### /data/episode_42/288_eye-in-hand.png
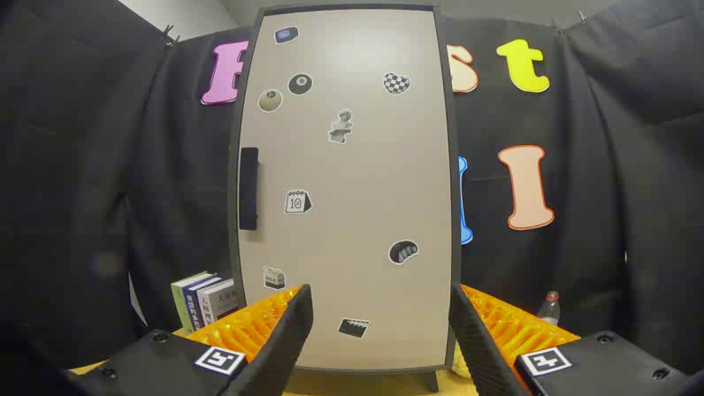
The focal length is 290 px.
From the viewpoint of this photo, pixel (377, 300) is 429 mm away.
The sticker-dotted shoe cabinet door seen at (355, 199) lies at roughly 436 mm from the camera.
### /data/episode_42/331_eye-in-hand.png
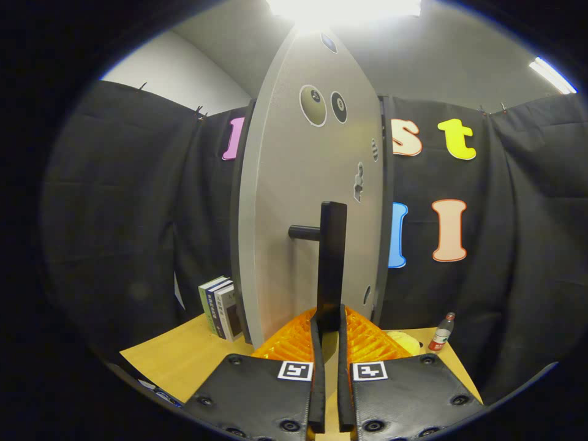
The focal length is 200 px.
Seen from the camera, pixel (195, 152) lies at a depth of 759 mm.
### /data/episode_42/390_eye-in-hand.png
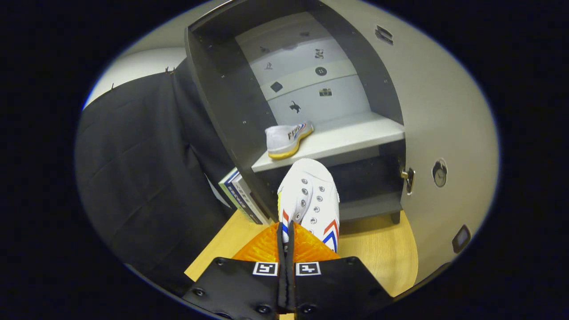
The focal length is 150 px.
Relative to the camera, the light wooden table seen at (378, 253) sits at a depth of 277 mm.
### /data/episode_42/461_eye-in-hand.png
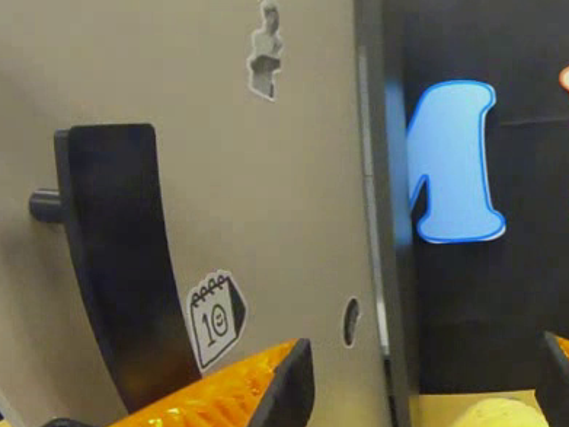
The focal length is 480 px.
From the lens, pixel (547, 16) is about 663 mm away.
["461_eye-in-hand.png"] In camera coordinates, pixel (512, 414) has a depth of 488 mm.
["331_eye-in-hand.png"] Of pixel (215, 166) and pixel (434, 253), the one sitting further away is pixel (215, 166).
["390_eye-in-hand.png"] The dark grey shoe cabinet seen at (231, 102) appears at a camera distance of 281 mm.
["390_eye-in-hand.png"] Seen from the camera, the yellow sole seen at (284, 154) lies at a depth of 257 mm.
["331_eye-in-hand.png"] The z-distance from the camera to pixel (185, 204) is 764 mm.
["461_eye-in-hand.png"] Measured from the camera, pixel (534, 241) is 722 mm away.
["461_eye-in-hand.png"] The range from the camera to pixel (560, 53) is 664 mm.
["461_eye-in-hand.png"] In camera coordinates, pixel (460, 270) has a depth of 770 mm.
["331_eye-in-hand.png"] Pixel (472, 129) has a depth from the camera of 399 mm.
